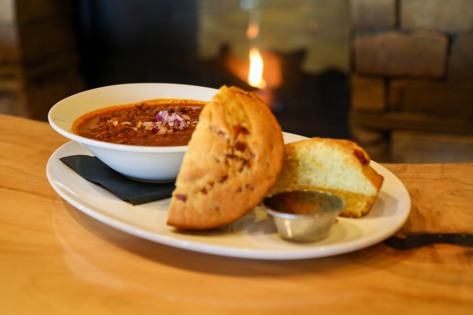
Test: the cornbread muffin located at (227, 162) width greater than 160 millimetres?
nope
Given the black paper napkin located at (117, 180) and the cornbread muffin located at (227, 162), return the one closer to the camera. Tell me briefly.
The cornbread muffin, it seems.
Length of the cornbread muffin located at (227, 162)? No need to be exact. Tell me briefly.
around 110 millimetres
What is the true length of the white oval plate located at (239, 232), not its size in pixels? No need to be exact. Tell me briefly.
268 millimetres, roughly.
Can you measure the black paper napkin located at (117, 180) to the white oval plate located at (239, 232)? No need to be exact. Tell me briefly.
Around 137 millimetres, point to point.
